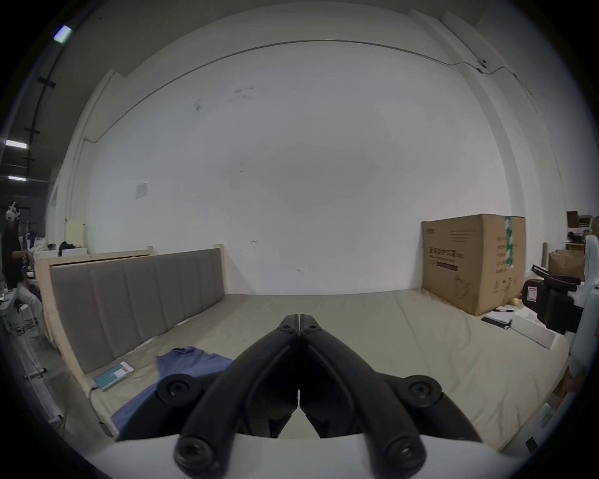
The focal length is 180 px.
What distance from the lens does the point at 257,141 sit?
1.23 m

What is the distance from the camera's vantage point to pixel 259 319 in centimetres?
81.8

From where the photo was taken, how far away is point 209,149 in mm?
1274

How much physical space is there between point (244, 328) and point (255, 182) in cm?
97.8

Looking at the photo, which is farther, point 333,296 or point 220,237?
point 220,237

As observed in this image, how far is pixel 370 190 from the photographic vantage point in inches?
45.35

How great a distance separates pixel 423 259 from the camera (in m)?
1.11

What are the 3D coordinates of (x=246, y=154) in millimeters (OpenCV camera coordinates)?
(-415, -669, 1239)

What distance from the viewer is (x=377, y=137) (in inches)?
44.56

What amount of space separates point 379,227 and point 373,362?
0.92 meters

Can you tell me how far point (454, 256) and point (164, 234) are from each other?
7.245 ft

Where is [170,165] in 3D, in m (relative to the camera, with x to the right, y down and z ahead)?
(-1.250, -0.729, 1.321)

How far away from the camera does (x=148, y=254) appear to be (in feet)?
4.20

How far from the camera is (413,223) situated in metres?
1.12

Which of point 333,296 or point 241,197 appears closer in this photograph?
point 333,296

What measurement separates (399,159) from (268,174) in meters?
1.00

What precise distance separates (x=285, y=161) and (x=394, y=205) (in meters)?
0.85

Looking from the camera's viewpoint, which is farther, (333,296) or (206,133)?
(206,133)

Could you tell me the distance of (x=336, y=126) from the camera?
3.816 feet

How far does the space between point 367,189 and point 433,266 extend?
708 mm

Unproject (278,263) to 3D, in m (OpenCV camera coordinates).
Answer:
(-0.153, 0.164, 1.230)
